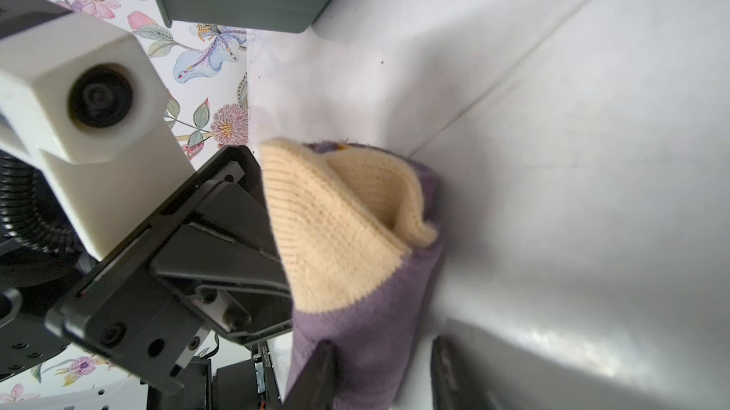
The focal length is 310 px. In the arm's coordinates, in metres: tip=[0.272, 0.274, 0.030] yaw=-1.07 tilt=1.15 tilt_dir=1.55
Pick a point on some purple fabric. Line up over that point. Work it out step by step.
Purple fabric: pixel (371, 328)
Where the gripper would land: (376, 353)
Gap right in the image ≈ 0.008 m
Gap up in the image ≈ 0.011 m
Image right, in the arm's axes = (cos(yaw), sin(yaw)) = (cos(-1.07), sin(-1.07)) = (0.480, -0.877)
Image up, in the arm's axes = (-sin(yaw), cos(yaw)) = (0.877, 0.480)
Move = gap right × image right + gap up × image up = 0.008 × (0.480, -0.877) + 0.011 × (0.877, 0.480) = (0.013, -0.002) m
Target = tip + move = (0.272, 0.274) + (0.013, -0.002) = (0.285, 0.272) m
Distance to move = √(0.013² + (-0.002)²) = 0.013 m
Lined up before moving (within 0.02 m)? 0.013 < 0.02, so yes
